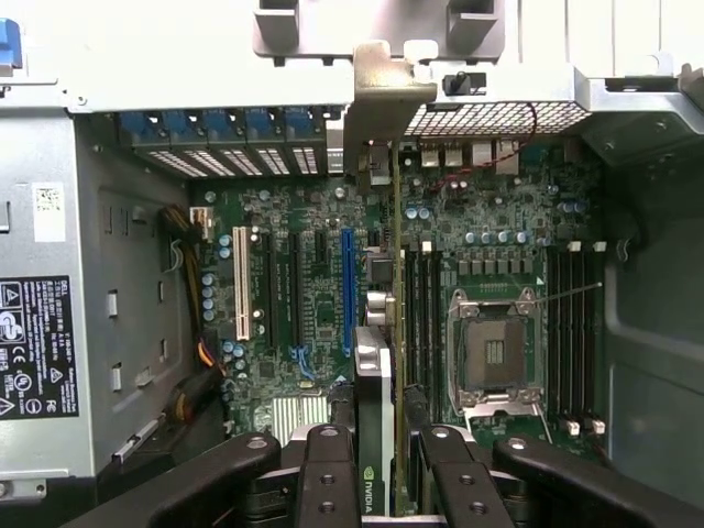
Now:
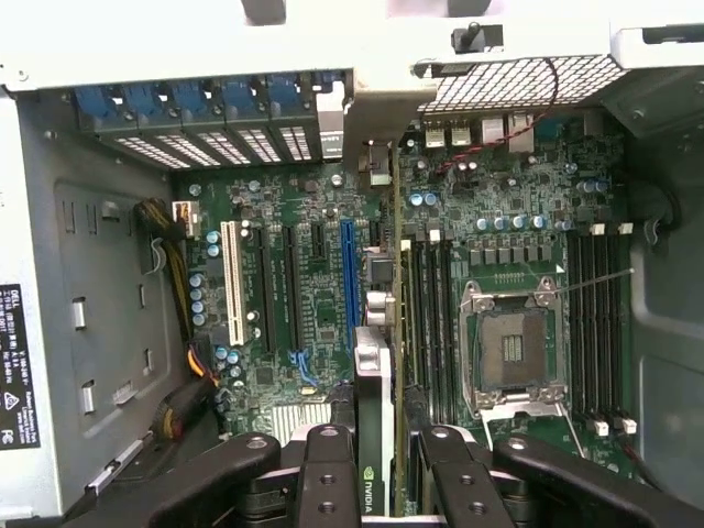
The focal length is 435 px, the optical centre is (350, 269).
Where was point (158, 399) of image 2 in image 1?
[171, 385]
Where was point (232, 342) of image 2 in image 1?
[239, 337]
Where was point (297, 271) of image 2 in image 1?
[300, 274]
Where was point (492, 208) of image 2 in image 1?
[480, 223]
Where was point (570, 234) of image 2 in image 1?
[550, 250]
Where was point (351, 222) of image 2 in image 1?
[351, 231]
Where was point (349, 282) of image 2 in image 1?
[347, 286]
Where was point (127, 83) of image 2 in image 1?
[166, 109]
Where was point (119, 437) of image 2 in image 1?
[139, 414]
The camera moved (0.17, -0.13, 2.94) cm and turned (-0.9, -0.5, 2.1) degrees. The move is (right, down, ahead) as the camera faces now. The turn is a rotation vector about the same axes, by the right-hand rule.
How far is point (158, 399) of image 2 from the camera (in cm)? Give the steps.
Match in image 1: (171, 385)
Lens distortion: small
Without the rotation = (171, 385) rotated by (0.9, 0.5, -2.1) degrees = (180, 384)
Parallax in x = 180 - 158 = 22 px
Pixels from centre = 180 - 350 = -170 px
Depth = (focal length * move right - pixels from centre * move ahead) / parallax = (435 * 0.17 - (-170) * 2.94) / 22 = (73.95 - (-499.8)) / 22 = 573.75 / 22 = 26.1 cm
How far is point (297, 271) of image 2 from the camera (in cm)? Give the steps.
Match in image 1: (300, 274)
Lens distortion: small
Without the rotation = (300, 274) rotated by (0.9, 0.5, -2.1) degrees = (304, 269)
Parallax in x = 304 - 297 = 7 px, too small to triangulate
Depth: about 30.8 cm
